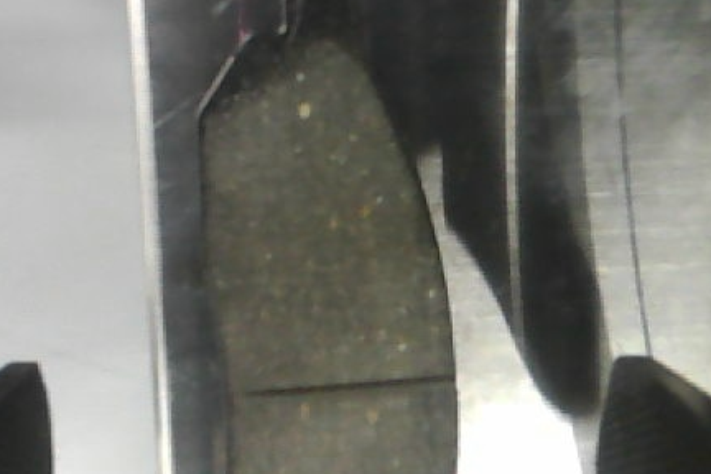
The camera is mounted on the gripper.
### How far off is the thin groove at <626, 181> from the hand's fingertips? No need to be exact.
~6 centimeters

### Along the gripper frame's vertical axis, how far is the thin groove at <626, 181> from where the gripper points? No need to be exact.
3 centimeters up

